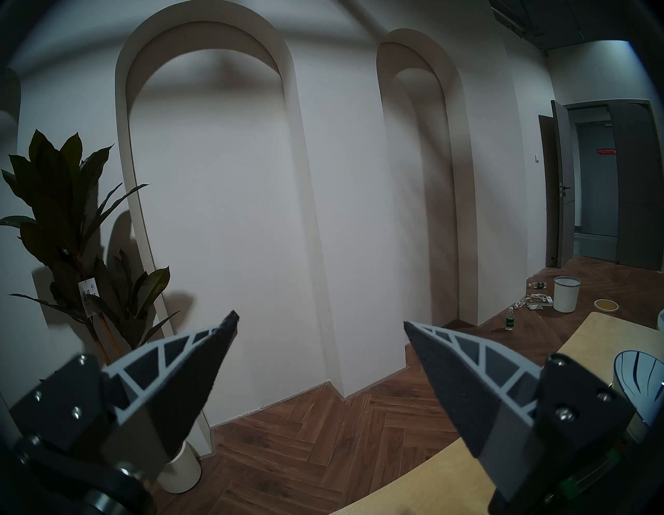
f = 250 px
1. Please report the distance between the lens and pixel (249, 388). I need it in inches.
Approx. 56.7 in.
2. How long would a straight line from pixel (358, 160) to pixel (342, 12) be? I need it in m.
Approx. 0.851 m.
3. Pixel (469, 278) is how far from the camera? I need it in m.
Approx. 1.999 m.
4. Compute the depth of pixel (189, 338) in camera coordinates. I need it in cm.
Approx. 8.2 cm.
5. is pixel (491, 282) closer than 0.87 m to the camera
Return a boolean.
False
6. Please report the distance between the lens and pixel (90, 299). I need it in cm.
Approx. 74.4 cm.
